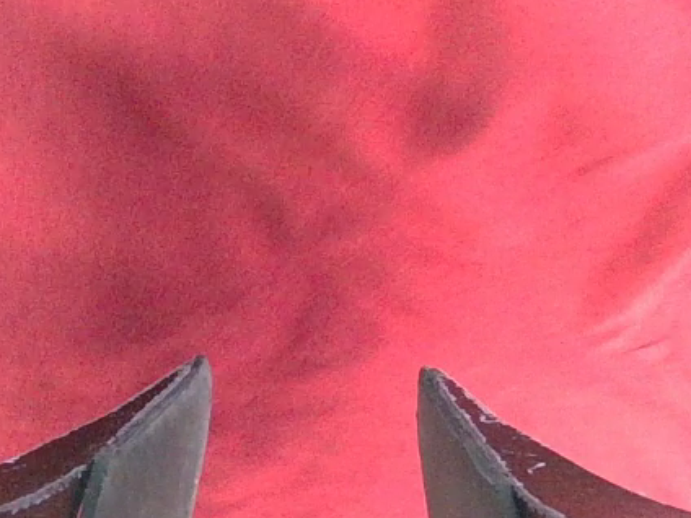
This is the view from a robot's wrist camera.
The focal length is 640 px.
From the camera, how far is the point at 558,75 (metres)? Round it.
approximately 0.17 metres
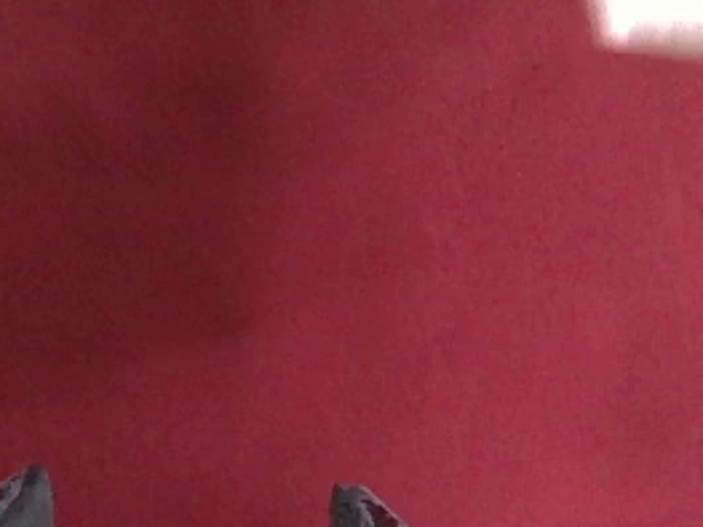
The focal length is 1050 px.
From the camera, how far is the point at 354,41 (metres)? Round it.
approximately 0.18 metres
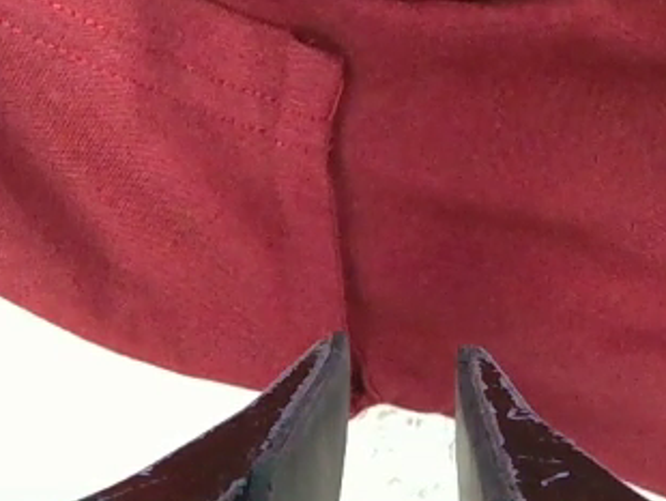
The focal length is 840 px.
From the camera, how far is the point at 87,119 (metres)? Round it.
approximately 0.17 metres
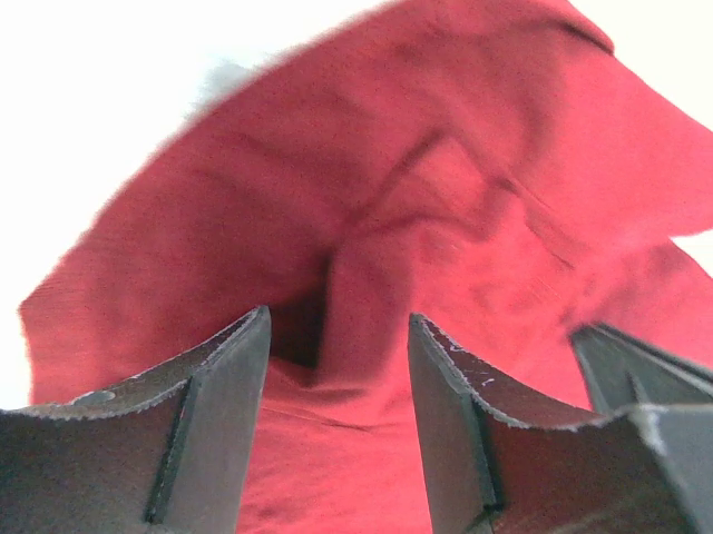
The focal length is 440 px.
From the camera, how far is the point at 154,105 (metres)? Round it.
approximately 0.13 metres
